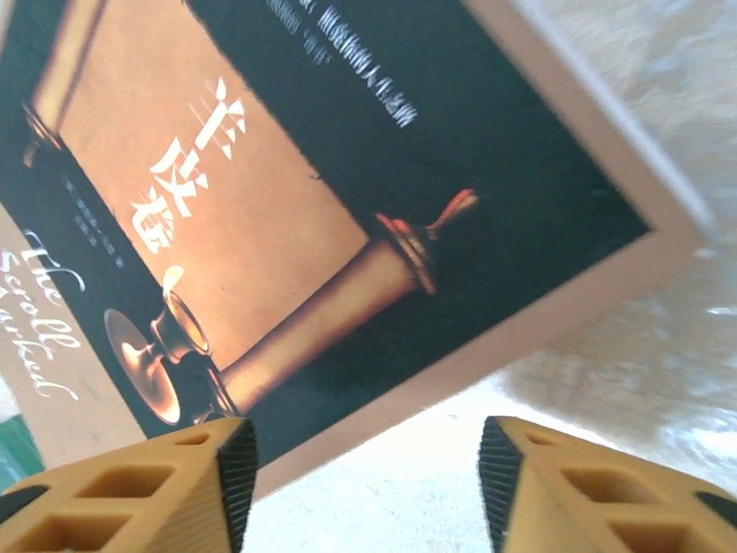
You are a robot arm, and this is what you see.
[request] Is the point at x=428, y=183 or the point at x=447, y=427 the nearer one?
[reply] The point at x=428, y=183.
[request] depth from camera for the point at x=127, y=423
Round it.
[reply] Around 0.14 m.
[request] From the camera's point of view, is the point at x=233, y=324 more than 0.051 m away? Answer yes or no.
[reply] Yes.
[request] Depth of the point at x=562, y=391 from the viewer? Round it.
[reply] Around 0.10 m.
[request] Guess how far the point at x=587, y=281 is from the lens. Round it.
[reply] Around 0.07 m.
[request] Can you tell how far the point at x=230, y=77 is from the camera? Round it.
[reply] Around 0.09 m.
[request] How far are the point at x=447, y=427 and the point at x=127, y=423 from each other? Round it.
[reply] Around 0.10 m.
